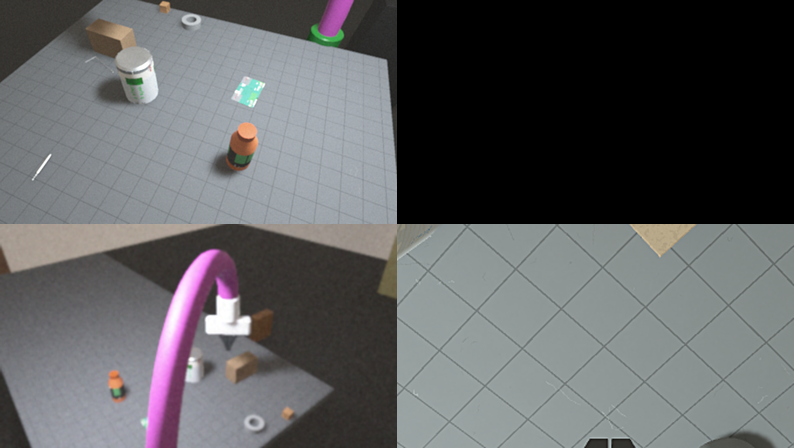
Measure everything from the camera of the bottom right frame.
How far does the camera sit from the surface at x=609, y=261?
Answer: about 32.2 centimetres
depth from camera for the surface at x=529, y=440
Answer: about 37.4 centimetres
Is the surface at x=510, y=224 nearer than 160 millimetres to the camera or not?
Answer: no
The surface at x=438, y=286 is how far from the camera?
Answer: about 32.9 centimetres
